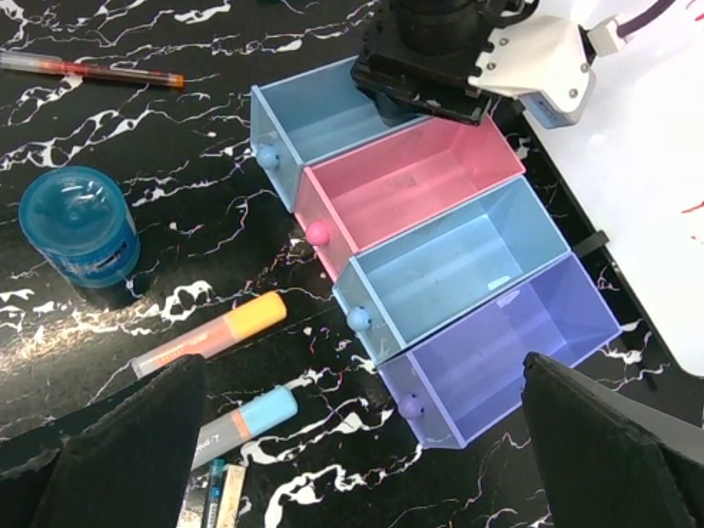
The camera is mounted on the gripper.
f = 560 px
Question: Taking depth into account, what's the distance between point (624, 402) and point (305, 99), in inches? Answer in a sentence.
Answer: Going straight from point (624, 402) to point (305, 99) covers 16.3 inches.

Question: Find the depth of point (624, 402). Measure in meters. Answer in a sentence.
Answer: The estimated depth of point (624, 402) from the camera is 0.103 meters.

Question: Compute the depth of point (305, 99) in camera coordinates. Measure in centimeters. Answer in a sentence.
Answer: Point (305, 99) has a depth from the camera of 47.3 centimeters.

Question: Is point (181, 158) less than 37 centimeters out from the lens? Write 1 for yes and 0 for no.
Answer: 0

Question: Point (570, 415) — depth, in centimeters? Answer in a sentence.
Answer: Point (570, 415) sits 11.1 centimeters from the camera.

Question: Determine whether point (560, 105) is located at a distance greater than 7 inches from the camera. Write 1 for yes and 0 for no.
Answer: 1

